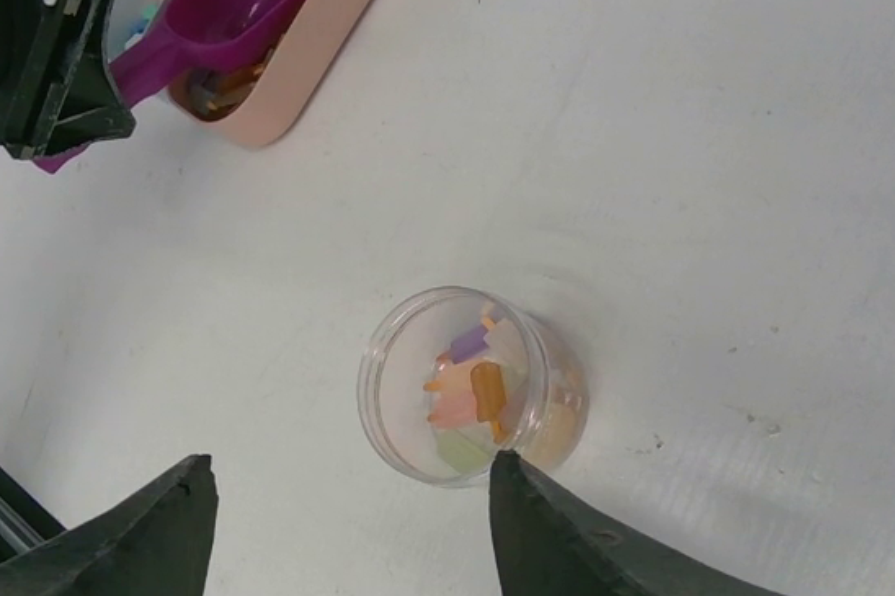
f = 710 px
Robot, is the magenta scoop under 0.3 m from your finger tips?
no

